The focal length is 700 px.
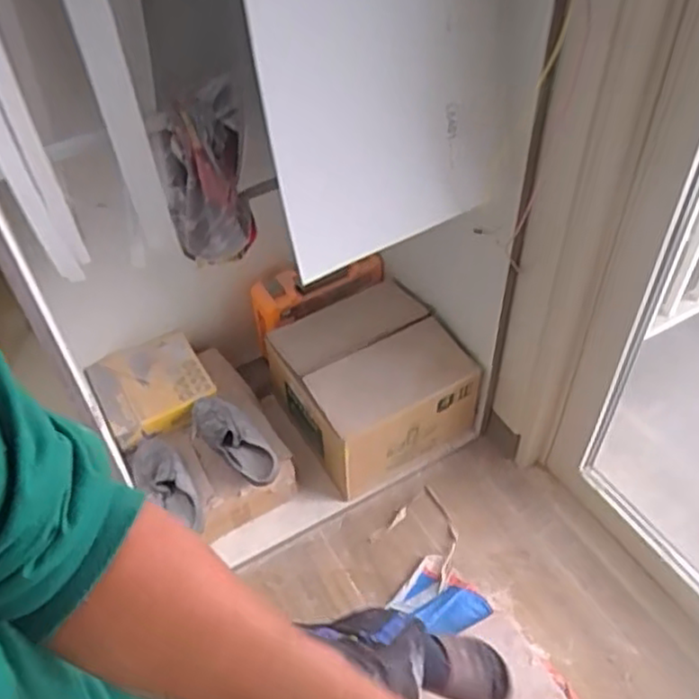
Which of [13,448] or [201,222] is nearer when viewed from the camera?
[13,448]

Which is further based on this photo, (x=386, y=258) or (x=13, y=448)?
(x=386, y=258)

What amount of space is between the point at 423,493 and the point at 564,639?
39.4 cm

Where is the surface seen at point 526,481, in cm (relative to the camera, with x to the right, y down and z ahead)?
(39.7, 29.6, 157.5)

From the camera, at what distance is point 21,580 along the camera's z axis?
320mm

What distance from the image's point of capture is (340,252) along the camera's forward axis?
1.036 m

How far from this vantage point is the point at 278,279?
157.8cm

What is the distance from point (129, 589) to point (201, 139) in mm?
822

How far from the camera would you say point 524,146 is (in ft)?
3.675

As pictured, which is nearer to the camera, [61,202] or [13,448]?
[13,448]

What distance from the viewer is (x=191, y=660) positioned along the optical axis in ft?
1.131

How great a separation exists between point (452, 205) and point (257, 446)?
25.25 inches

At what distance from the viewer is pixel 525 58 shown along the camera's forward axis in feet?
3.282

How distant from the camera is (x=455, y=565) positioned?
145.2cm

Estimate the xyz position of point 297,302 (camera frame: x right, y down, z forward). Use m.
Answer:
(-0.122, -0.109, 1.629)

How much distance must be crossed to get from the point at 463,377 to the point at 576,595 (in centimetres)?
48.9

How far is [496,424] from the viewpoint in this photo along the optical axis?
1.601 m

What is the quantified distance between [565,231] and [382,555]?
747 mm

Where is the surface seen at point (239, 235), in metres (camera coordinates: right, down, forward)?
(-0.179, -0.187, 1.139)

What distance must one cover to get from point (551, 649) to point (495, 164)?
2.960 ft

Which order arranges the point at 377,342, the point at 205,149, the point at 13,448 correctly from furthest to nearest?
the point at 377,342, the point at 205,149, the point at 13,448

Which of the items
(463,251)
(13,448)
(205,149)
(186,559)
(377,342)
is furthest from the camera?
(377,342)

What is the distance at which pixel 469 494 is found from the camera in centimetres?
156.1
